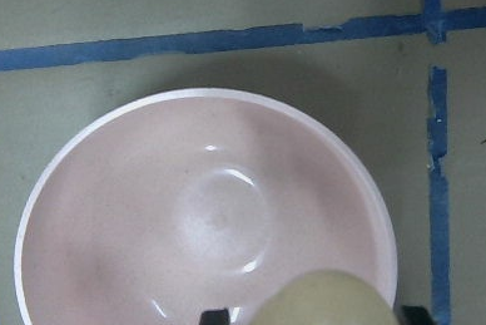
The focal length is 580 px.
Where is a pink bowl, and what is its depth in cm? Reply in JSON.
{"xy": [193, 200], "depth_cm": 28.2}
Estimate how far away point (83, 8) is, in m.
0.272
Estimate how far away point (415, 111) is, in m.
0.284
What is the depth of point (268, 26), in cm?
27.5
